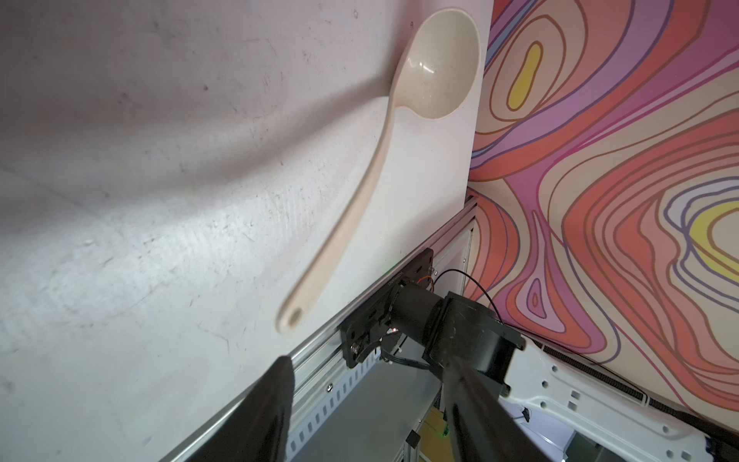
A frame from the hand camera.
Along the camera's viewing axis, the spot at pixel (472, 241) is 24 in out.
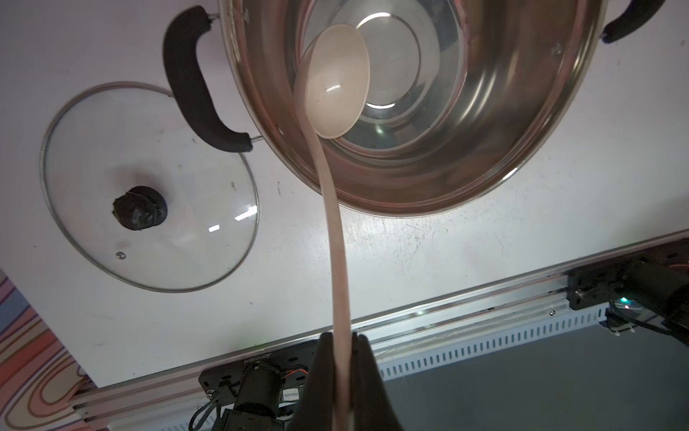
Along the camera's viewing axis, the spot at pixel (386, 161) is 12 in out.
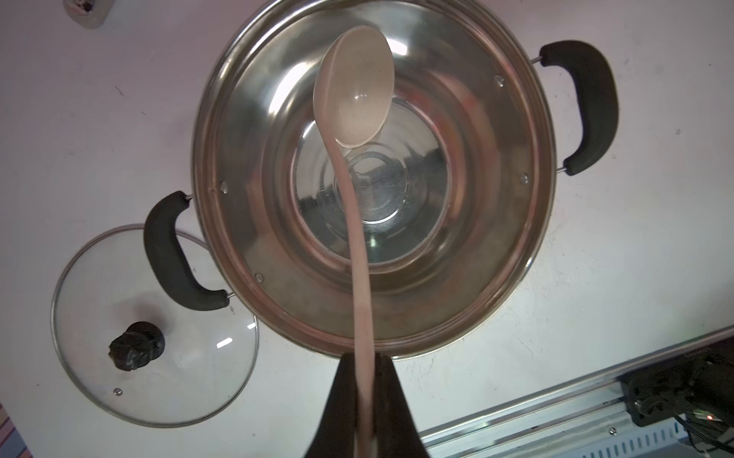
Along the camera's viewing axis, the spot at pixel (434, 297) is 10 in out.
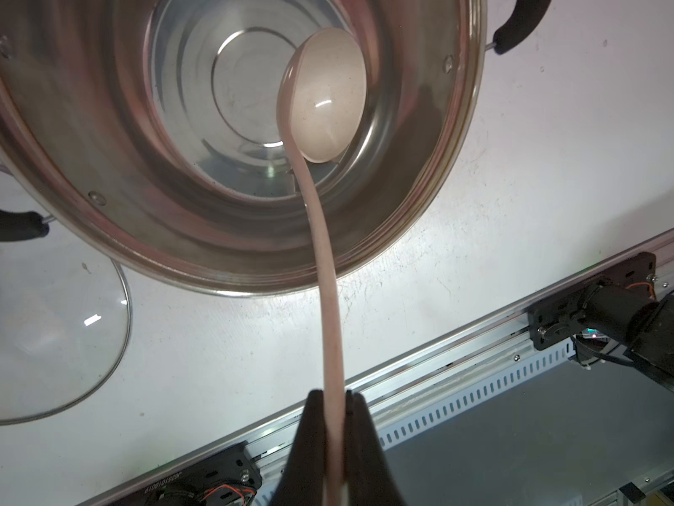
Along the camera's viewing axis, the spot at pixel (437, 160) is 8 in out.
